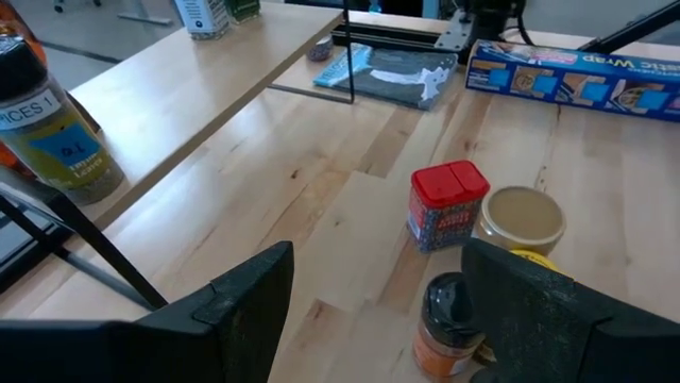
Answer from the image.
Does the black lid at (x=22, y=68) lie left or right of the jaws? Answer: Left.
Compute the distance along the gripper's forward axis from the finger tips to the gold-lidded jar. I need it in metres. Answer: About 0.134 m.
Determine the vertical component, in the gripper camera image, of the black lid at (x=22, y=68)'s offset from the gripper's pointing line. I need it in metres. Answer: Up by 0.056 m.
What forward distance along the gripper's axis separates the fingertips from the black lid at (x=22, y=68), in metres? Answer: About 0.103 m.
